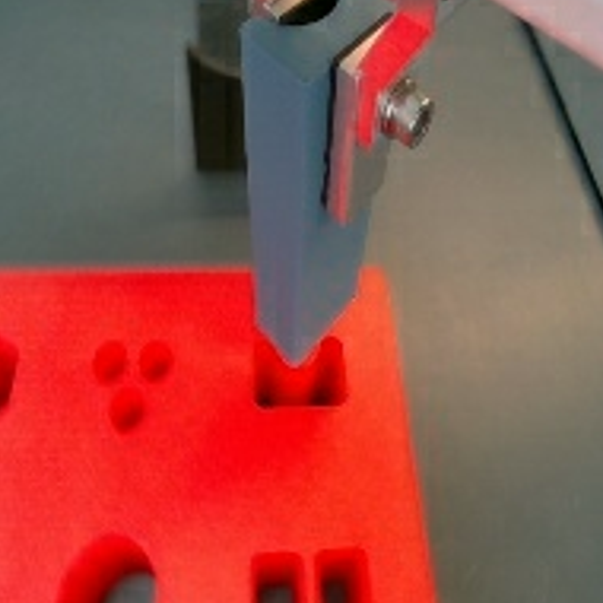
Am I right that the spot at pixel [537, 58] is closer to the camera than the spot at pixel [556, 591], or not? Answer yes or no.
No.

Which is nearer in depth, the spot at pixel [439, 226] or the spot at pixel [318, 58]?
The spot at pixel [318, 58].

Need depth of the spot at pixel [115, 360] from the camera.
About 23.0 centimetres.

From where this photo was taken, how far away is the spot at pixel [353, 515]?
About 20.4 centimetres.

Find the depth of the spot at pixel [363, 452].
About 21.5 centimetres.

